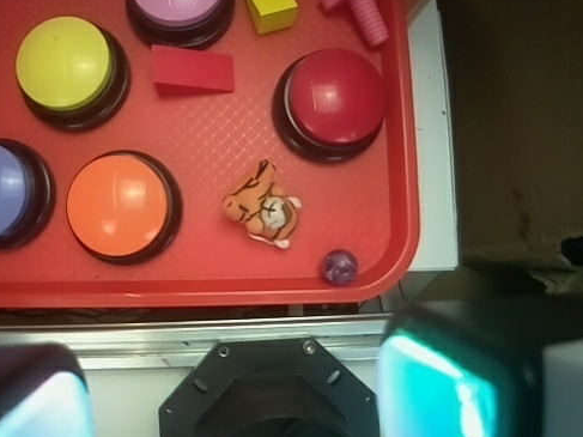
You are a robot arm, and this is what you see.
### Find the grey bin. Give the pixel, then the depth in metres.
I don't see the grey bin anywhere in the frame.

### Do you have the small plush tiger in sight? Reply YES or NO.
YES

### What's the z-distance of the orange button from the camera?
0.267 m

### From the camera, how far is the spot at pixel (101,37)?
0.275 m

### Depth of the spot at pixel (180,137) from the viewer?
0.307 m

